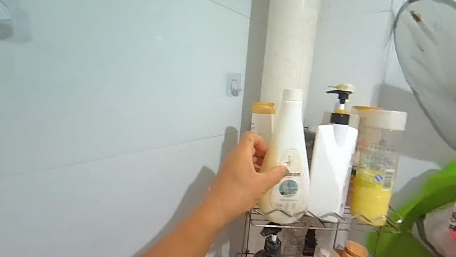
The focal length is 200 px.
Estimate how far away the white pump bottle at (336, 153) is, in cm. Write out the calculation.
Endpoints: (345, 84), (323, 220)
True size: about 24.1 cm
Size in the image = sqrt((345 - 323)^2 + (220 - 84)^2) = 138 px
Distance = focal length * true size / size in the image = 200 * 24.1 / 138 = 34.9 cm
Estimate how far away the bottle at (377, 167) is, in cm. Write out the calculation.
Endpoints: (383, 109), (368, 224)
True size: about 21.2 cm
Size in the image = sqrt((383 - 368)^2 + (224 - 109)^2) = 116 px
Distance = focal length * true size / size in the image = 200 * 21.2 / 116 = 36.6 cm
